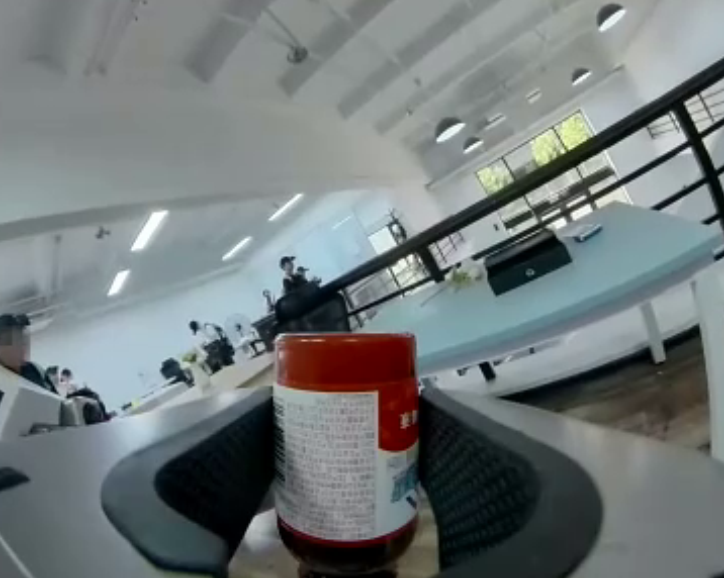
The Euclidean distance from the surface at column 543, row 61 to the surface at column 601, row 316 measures 7.02 metres.
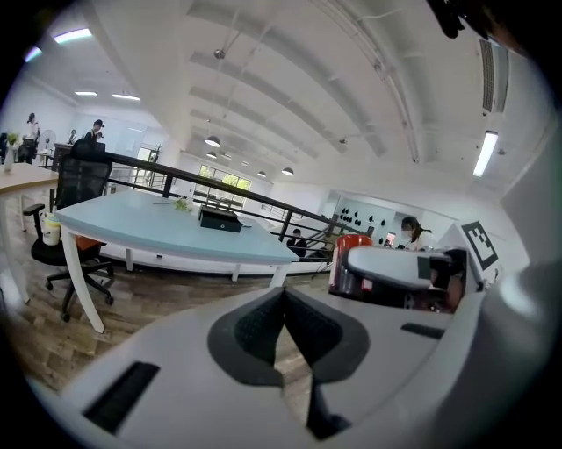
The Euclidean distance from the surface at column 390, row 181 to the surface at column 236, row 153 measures 6.50 metres.
